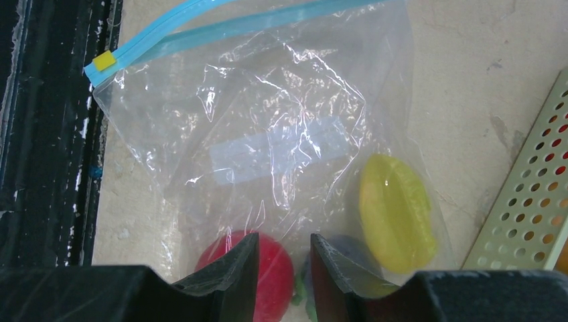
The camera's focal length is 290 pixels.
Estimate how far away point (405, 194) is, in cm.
22.6
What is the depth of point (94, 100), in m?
0.255
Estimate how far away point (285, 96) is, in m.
0.272
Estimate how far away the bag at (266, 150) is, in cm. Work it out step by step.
Actual span ≈ 24.5 cm
Endpoints: (156, 183), (409, 108)
Span in pixels = sqrt((409 - 156)^2 + (183 - 108)^2) = 264 px
Depth = focal length * actual span / span in pixels = 290 * 24.5 / 264 = 26.9 cm
